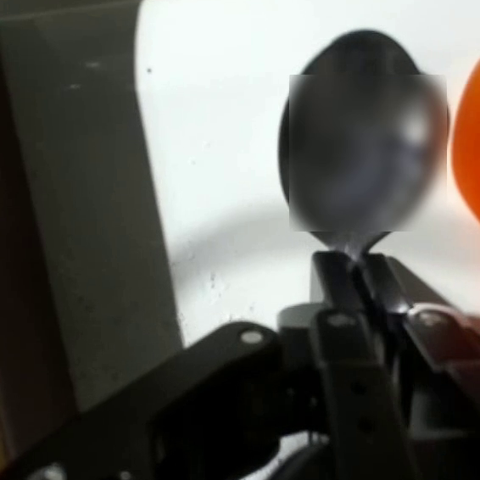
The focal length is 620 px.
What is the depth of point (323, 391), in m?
0.097
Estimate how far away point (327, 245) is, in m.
0.161
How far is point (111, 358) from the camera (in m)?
0.177
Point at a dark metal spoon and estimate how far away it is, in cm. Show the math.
Location: (363, 132)
Opposite edges: (295, 77), (416, 205)
Apparent size = √((416 - 295)² + (205 - 77)²) = 176 px
True size ≈ 4.5 cm
Depth = focal length × true size / apparent size = 620 × 4.5 / 176 = 15.9 cm
